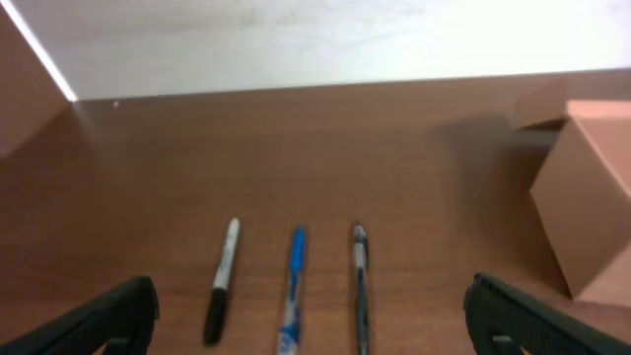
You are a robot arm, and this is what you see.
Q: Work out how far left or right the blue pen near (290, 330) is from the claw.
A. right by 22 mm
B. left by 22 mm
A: B.
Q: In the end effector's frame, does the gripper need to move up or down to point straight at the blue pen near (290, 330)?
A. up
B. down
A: B.
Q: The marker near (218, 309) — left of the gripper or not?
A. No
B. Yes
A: B.
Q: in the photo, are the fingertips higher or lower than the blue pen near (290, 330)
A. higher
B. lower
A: A.
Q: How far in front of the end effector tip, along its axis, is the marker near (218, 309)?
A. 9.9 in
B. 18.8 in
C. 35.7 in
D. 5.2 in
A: D.
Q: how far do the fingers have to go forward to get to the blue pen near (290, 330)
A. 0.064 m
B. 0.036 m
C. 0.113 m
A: C.
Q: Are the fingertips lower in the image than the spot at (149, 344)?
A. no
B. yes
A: A.
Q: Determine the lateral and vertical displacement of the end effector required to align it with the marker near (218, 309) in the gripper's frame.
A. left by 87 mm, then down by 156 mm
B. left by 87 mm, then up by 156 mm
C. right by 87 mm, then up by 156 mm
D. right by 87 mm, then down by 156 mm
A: A.
